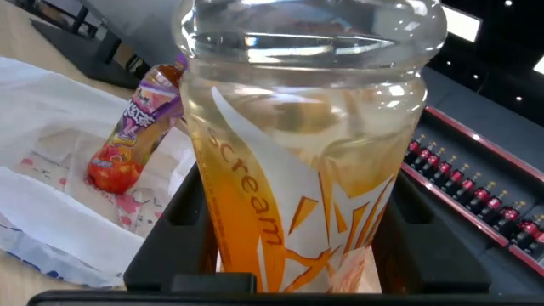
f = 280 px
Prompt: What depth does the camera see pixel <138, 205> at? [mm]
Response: 388

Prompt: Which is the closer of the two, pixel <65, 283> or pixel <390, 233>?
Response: pixel <390, 233>

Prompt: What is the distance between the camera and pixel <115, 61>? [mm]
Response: 818

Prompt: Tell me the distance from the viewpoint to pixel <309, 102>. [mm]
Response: 61

